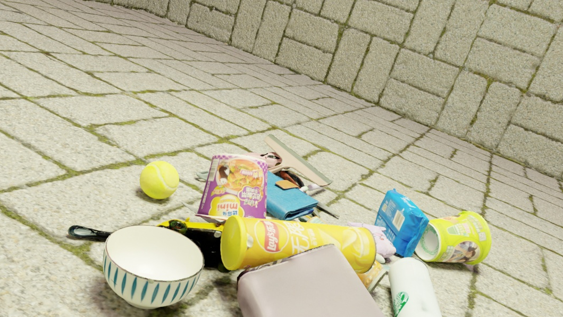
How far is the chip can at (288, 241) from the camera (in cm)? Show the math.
Opposite edges: (220, 242), (376, 246)
Real size across the view: about 21.5 cm
Size in the image = sqrt((376 - 220)^2 + (246 - 242)^2) = 156 px
Focal length: about 490 px
Distance from the camera = focal length * real size / size in the image = 490 * 21.5 / 156 = 67.5 cm
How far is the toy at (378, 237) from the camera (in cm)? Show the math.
Opposite edges: (350, 222), (388, 258)
Real size across the view: about 10.1 cm
Size in the image = sqrt((388 - 350)^2 + (258 - 222)^2) = 52 px
Distance from the camera = focal length * real size / size in the image = 490 * 10.1 / 52 = 95.2 cm
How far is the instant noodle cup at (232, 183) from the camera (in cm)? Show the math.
Opposite edges: (197, 210), (266, 209)
Real size across the view: about 10.4 cm
Size in the image = sqrt((266 - 197)^2 + (210 - 209)^2) = 69 px
Distance from the camera = focal length * real size / size in the image = 490 * 10.4 / 69 = 73.9 cm
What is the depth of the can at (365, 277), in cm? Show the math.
Opposite edges: (311, 216), (375, 289)
Real size across the view: about 15.4 cm
Size in the image = sqrt((375 - 311)^2 + (289 - 216)^2) = 97 px
Distance from the camera = focal length * real size / size in the image = 490 * 15.4 / 97 = 77.8 cm
